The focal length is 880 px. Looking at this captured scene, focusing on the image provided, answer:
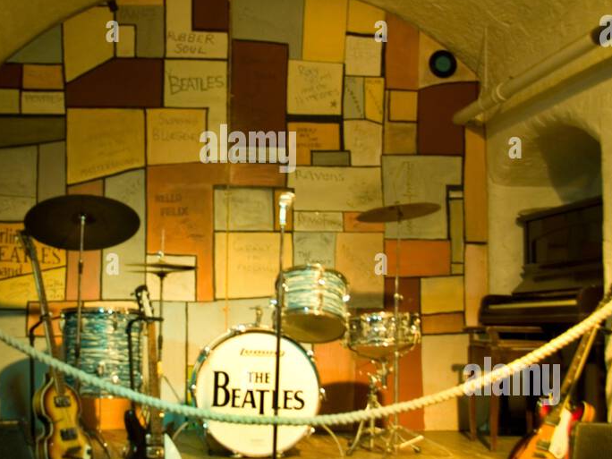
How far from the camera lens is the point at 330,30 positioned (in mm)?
6728

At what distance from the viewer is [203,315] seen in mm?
6334

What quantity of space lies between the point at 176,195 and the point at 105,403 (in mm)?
1558

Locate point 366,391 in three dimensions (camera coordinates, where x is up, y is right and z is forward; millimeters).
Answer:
(-1179, 435, 6528)

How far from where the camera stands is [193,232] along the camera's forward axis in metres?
6.39

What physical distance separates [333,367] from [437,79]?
7.74 feet

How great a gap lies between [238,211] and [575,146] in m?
2.46

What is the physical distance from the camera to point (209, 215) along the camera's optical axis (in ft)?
21.1

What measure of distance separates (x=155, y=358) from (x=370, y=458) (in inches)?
56.9

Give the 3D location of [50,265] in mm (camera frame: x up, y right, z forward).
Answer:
(-255, -1813, 6157)

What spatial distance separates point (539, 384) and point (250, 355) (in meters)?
2.02

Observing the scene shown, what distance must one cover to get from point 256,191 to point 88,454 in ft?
8.17

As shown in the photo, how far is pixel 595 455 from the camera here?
3.89 metres

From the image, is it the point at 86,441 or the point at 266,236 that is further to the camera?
the point at 266,236

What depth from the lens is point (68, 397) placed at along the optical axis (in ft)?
15.6

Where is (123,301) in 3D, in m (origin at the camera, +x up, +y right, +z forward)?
(-0.52, -1.30, 6.23)

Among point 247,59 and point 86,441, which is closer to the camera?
point 86,441

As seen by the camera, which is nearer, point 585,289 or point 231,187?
point 585,289

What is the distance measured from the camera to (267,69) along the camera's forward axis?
21.7 ft

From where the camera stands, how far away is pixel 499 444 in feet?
20.0

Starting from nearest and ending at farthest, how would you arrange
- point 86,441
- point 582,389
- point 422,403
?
point 422,403 → point 86,441 → point 582,389

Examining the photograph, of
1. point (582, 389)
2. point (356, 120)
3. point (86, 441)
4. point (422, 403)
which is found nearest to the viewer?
point (422, 403)

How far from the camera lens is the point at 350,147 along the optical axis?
6672 millimetres
